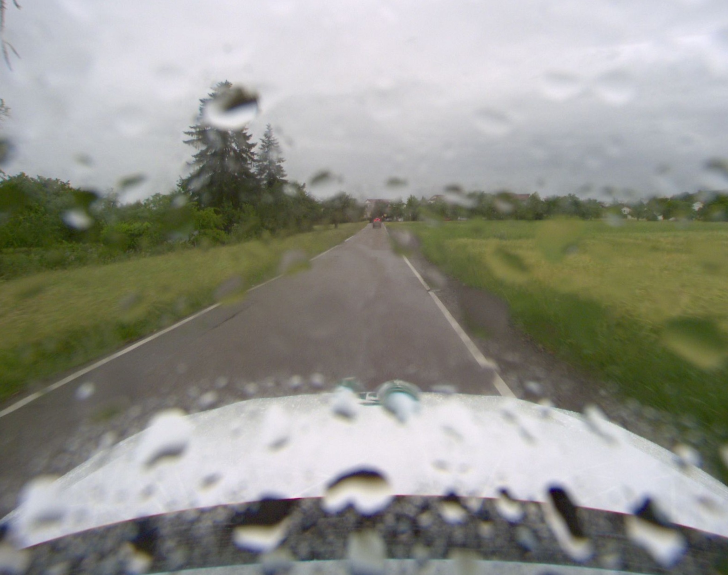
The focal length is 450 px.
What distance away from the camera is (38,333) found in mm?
5241

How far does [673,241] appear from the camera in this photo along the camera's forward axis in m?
15.6

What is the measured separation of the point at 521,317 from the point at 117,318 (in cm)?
607

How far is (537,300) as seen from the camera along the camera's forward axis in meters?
6.27

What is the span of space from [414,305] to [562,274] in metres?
2.57

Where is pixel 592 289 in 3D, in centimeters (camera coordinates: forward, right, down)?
(575, 291, 1)

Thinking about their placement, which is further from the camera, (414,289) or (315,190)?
(315,190)

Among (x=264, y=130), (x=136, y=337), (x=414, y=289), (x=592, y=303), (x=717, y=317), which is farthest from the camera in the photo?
(x=264, y=130)

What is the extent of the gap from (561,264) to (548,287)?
2.30 m

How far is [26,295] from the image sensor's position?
886 cm

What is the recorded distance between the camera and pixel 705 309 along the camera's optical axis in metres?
4.55

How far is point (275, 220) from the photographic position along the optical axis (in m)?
53.6

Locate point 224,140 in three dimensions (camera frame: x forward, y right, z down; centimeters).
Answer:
(4937, -1573, -1635)

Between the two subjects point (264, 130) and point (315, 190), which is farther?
point (315, 190)

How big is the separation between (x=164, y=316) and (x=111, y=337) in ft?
5.48

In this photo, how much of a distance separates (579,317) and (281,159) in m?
55.5

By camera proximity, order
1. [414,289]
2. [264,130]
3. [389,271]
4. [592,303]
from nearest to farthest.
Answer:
[592,303]
[414,289]
[389,271]
[264,130]

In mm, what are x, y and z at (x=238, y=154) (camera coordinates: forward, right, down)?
(51145, -14645, -15316)

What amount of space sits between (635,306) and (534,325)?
1.60 meters

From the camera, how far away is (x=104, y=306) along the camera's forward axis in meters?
7.58

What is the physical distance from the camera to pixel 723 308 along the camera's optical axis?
13.8 ft

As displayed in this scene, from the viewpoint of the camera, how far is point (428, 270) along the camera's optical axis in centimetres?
1389

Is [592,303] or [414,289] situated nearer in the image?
[592,303]
